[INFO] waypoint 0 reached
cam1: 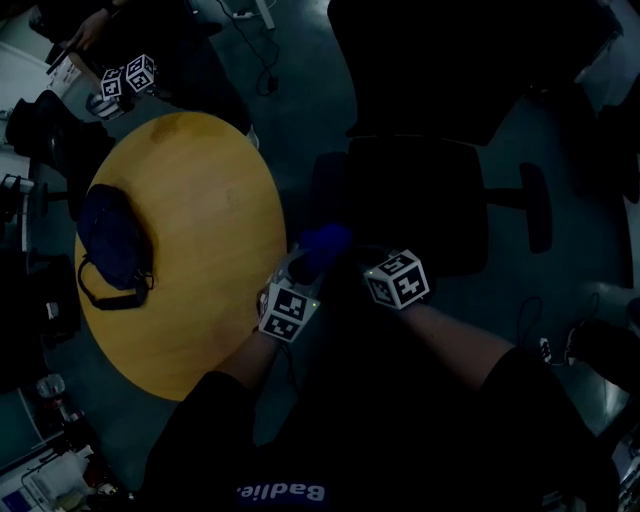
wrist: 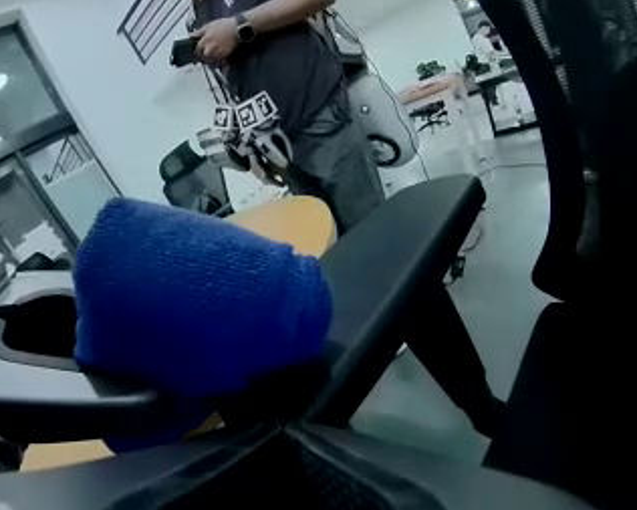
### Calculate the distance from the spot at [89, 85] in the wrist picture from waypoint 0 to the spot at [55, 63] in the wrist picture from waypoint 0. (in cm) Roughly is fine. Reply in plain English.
Somewhere around 56cm.

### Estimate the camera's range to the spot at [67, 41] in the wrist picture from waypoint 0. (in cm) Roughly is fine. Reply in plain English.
Roughly 280cm from the viewpoint.

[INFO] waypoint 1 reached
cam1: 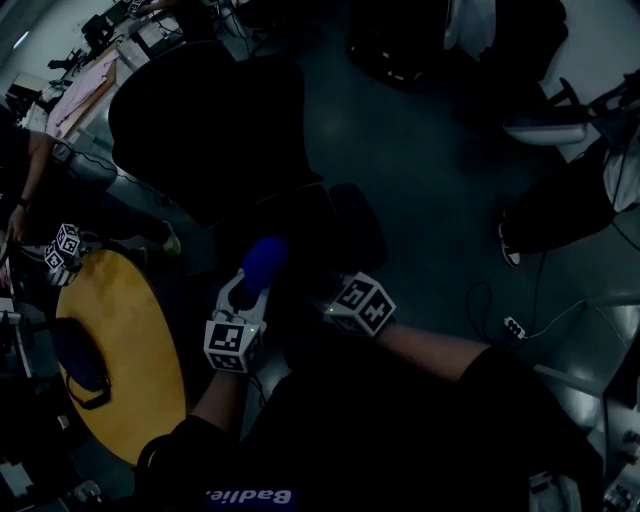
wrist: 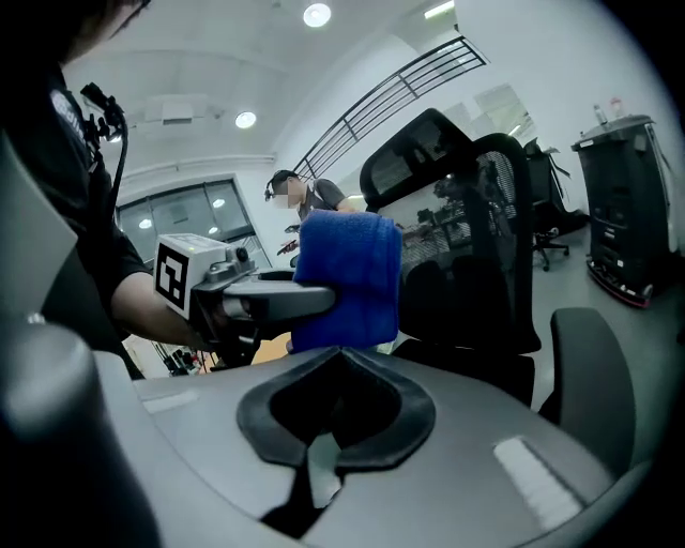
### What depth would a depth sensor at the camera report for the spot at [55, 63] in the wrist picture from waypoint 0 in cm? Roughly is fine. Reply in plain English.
It's 271cm away.

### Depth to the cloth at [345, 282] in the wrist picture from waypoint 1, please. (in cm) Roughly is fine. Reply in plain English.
About 13cm from the camera.

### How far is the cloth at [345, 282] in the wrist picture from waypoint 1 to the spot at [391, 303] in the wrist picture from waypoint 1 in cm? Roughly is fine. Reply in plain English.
About 5cm.

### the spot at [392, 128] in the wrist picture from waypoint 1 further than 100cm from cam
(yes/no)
yes

